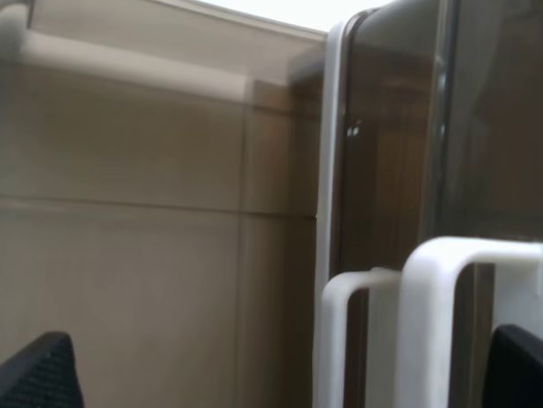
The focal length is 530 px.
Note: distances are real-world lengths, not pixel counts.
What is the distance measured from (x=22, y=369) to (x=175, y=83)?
0.232m

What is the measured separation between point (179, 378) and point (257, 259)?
0.085 metres

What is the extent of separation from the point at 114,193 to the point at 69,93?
0.057 meters

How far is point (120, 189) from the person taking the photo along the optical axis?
0.973 feet

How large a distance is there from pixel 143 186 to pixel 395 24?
16.0 centimetres

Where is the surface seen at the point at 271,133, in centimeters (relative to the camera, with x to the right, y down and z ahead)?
(0.0, -4.4, 33.2)

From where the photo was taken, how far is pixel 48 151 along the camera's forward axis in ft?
0.911

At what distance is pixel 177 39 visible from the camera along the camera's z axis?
26.6 centimetres

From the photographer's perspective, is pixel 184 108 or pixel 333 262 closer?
pixel 333 262

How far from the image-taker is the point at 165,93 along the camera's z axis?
0.301 m

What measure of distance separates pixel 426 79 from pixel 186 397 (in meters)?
0.229

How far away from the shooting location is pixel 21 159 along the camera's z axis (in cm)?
27.2

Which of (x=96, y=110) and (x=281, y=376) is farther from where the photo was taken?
(x=281, y=376)

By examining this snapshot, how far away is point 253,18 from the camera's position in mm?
239

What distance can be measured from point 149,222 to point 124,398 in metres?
0.102

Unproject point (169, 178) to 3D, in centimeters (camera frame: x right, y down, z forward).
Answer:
(-5.9, -1.5, 30.8)

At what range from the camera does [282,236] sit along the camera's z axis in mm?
346

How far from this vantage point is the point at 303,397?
36.4 centimetres

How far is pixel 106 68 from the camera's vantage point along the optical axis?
0.285m

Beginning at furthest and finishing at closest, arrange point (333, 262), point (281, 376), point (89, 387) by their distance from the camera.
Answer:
point (281, 376)
point (89, 387)
point (333, 262)

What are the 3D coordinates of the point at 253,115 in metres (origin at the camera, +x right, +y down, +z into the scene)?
(-0.011, -0.054, 0.325)

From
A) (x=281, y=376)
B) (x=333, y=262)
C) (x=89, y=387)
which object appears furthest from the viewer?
(x=281, y=376)
